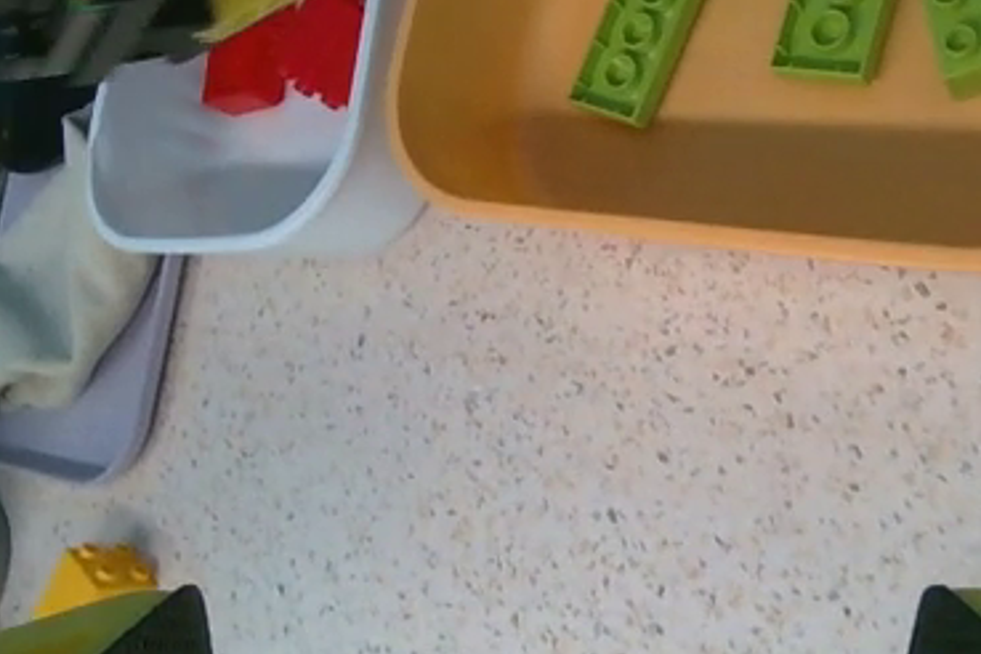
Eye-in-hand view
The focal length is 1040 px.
As seen in the photo, from the white container at x=221, y=179 the gripper is off to the right.
Answer: to be horizontally centred in the photo, the yellow lego at x=89, y=578 moves right.
